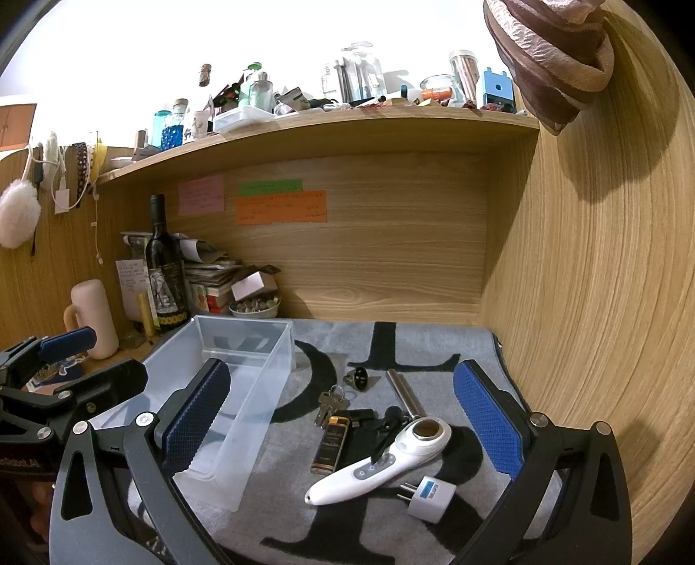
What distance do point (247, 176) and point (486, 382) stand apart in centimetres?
56.9

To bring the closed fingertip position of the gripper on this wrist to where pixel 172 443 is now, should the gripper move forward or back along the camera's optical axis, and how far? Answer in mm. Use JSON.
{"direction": "back", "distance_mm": 72}

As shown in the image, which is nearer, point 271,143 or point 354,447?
point 354,447

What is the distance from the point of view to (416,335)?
0.450 metres

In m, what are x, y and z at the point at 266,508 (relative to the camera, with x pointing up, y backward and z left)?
(-0.190, -0.167, 0.064)

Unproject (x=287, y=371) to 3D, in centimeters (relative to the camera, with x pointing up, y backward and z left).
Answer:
(-11.6, -36.1, 7.5)

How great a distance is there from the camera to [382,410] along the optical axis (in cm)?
29.6

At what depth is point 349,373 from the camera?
34.1cm

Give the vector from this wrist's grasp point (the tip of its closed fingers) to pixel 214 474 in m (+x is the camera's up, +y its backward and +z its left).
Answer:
(-0.091, -0.007, 0.087)

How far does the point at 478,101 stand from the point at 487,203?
0.203 meters

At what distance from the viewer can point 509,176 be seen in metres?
0.323

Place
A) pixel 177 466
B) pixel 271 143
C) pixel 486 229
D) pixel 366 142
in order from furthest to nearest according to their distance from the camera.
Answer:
pixel 486 229
pixel 366 142
pixel 271 143
pixel 177 466

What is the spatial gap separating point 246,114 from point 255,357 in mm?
339

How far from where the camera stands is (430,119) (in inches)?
9.66

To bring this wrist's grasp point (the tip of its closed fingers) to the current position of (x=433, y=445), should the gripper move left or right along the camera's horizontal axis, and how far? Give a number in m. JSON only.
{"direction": "right", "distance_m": 0.084}

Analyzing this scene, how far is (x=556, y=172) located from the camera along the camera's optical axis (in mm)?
198

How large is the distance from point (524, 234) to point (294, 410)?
37.7 centimetres

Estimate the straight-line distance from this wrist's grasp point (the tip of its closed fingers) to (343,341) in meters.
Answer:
0.328

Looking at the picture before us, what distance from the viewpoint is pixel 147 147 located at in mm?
339

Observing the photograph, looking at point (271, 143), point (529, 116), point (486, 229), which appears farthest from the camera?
point (486, 229)

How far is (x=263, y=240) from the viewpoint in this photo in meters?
0.553

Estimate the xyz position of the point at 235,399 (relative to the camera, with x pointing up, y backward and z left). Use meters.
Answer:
(-0.144, -0.309, 0.137)

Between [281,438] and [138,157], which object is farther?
[138,157]

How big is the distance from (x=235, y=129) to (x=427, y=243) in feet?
1.258

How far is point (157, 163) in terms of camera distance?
32.1 centimetres

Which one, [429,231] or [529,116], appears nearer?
[529,116]

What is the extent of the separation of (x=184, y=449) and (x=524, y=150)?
0.425 meters
